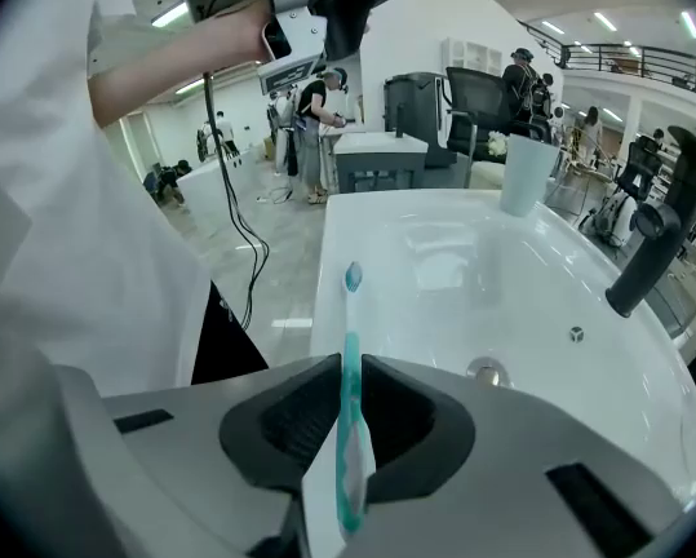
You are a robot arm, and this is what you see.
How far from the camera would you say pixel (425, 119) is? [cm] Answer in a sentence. The camera sees pixel (425, 119) at a depth of 150.9cm.
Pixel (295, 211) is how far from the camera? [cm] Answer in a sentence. The z-distance from the camera to pixel (295, 211) is 198.1cm.
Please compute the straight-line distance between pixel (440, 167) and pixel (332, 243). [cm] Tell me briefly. Straight-line distance, pixel (440, 167) to pixel (332, 243): 239.5cm.
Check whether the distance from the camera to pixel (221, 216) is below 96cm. no
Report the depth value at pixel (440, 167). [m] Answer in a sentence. From the viewpoint of this photo, pixel (440, 167) is 1.936m away.
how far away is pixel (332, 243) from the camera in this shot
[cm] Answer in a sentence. From where the picture was taken, pixel (332, 243) is about 23.8cm away.
